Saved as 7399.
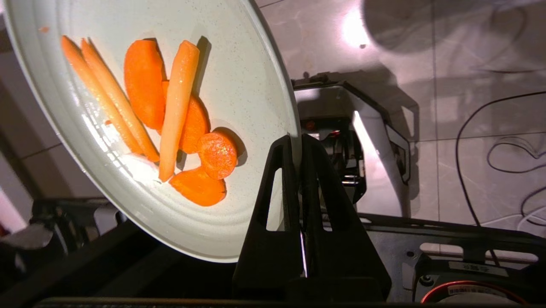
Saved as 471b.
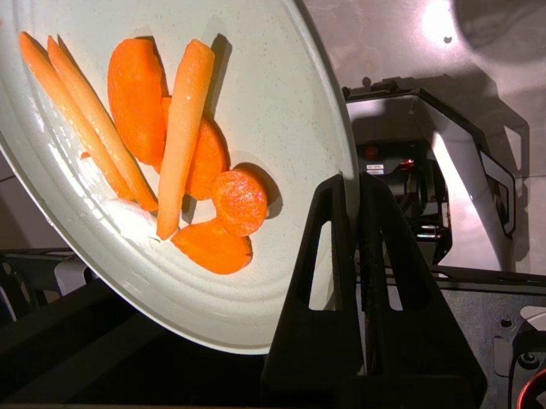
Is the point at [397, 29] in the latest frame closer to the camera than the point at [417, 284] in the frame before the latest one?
nope

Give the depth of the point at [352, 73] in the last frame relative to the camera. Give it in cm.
roughly 108.6 centimetres

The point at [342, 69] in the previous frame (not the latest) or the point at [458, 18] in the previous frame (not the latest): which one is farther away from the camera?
the point at [342, 69] in the previous frame (not the latest)

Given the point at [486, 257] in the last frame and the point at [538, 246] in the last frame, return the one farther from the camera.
the point at [538, 246] in the last frame

